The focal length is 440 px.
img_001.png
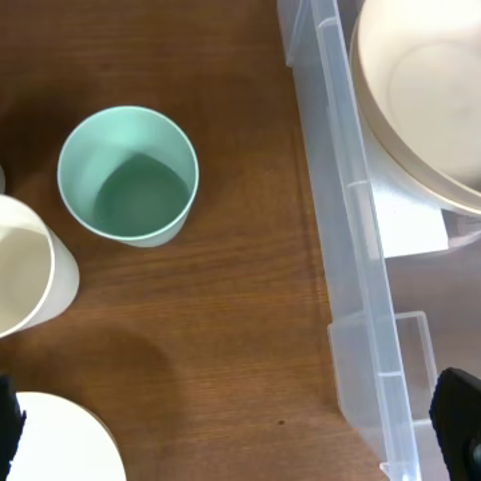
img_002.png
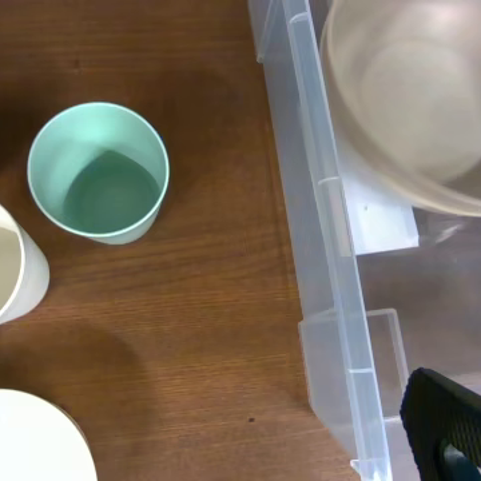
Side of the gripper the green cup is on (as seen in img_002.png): left
